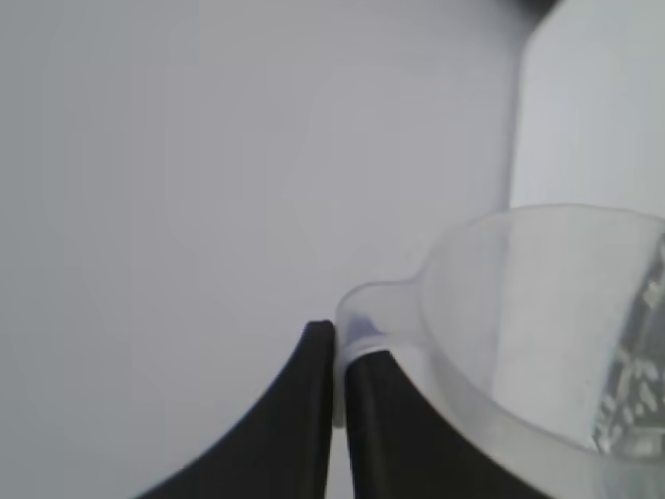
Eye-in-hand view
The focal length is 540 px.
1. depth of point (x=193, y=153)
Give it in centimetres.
about 55.7 cm
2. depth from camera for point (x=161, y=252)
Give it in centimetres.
about 51.4 cm
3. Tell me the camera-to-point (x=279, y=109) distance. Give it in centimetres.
about 61.5 cm
